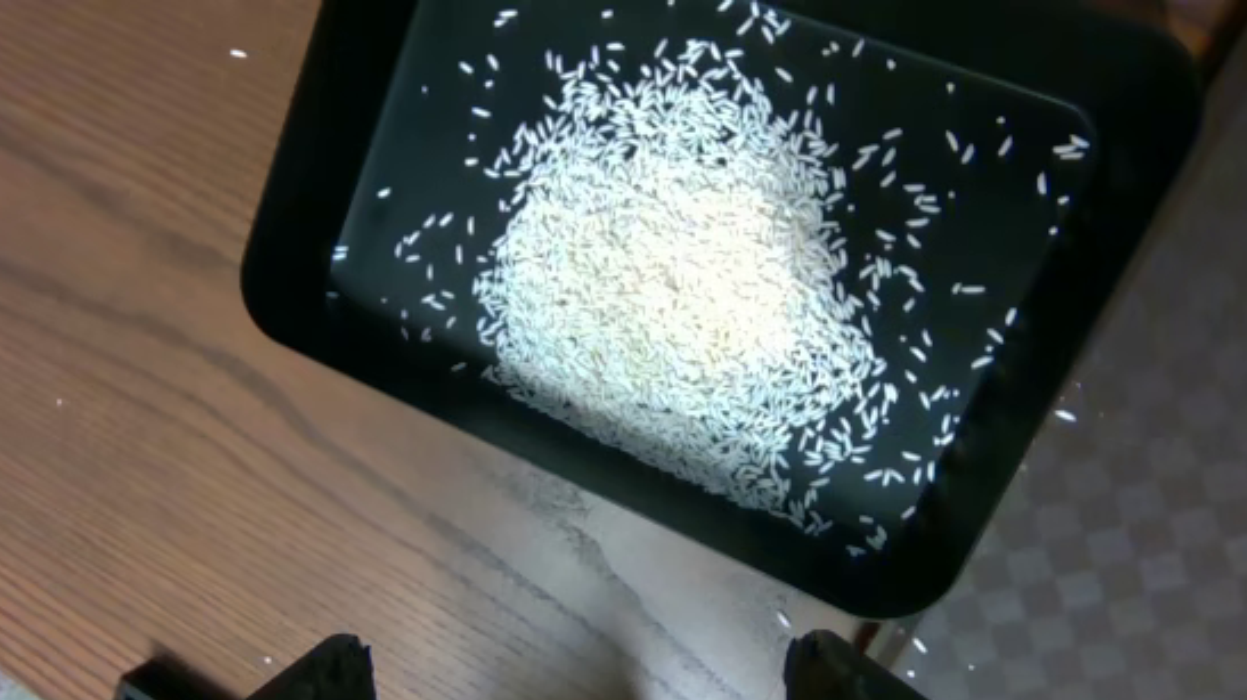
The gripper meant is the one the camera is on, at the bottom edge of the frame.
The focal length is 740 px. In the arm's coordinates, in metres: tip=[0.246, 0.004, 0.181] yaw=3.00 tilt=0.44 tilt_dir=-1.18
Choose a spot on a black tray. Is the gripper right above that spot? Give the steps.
Black tray: at (1056, 71)
Where the gripper would land: (687, 462)
Gap right in the image ≈ 0.113 m
Gap up in the image ≈ 0.129 m
Image right, in the arm's axes = (cos(yaw), sin(yaw)) = (cos(3.00), sin(3.00)) = (-0.990, 0.141)
Image up, in the arm's axes = (-sin(yaw), cos(yaw)) = (-0.141, -0.990)
Move = gap right × image right + gap up × image up = 0.113 × (-0.990, 0.141) + 0.129 × (-0.141, -0.990) = (-0.130, -0.112) m
Target = tip + move = (0.246, 0.004) + (-0.130, -0.112) = (0.116, -0.108) m
Length of the move = √((-0.130)² + (-0.112)²) = 0.172 m
Lined up (within 0.02 m)? 0.172 ≥ 0.02, so no
